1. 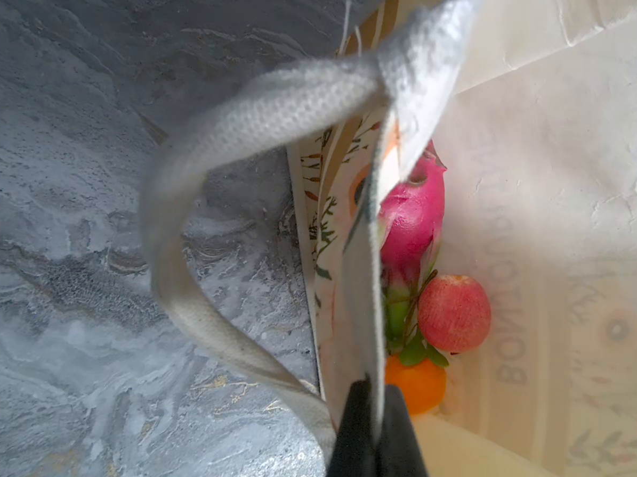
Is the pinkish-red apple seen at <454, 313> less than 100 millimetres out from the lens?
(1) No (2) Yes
(1) No
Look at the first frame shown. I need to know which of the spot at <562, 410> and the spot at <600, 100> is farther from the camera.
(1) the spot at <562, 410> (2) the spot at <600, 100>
(1) the spot at <562, 410>
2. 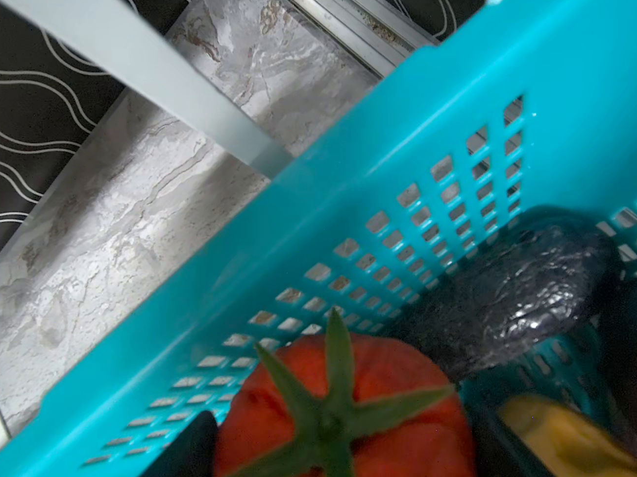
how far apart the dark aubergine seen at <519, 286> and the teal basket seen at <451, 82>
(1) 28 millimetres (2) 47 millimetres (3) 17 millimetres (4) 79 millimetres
(4) 79 millimetres
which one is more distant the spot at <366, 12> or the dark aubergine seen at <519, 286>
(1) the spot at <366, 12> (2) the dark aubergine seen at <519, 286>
(1) the spot at <366, 12>
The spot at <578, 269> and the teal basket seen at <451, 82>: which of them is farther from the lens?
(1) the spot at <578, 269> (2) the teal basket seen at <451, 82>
(1) the spot at <578, 269>
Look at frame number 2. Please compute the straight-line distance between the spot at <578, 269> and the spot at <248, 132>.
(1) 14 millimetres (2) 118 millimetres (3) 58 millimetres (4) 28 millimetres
(2) 118 millimetres
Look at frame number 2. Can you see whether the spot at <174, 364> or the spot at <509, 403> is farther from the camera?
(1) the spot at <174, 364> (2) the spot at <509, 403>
(2) the spot at <509, 403>
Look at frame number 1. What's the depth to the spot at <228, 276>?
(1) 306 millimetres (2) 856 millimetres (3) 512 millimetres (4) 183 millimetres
(1) 306 millimetres
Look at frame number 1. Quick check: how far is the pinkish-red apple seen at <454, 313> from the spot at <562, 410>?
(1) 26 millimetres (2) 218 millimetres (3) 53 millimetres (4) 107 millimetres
(4) 107 millimetres
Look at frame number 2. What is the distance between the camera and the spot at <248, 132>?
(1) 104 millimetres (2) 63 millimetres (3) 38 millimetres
(1) 104 millimetres
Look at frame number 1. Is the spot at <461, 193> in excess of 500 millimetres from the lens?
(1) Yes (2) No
(2) No
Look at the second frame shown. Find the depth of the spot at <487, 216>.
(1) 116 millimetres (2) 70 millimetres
(1) 116 millimetres
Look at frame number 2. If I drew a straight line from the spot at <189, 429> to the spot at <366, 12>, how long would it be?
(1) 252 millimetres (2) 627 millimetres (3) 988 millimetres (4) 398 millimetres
(1) 252 millimetres
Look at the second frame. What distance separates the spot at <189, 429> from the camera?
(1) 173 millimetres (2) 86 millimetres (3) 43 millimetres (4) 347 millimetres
(2) 86 millimetres
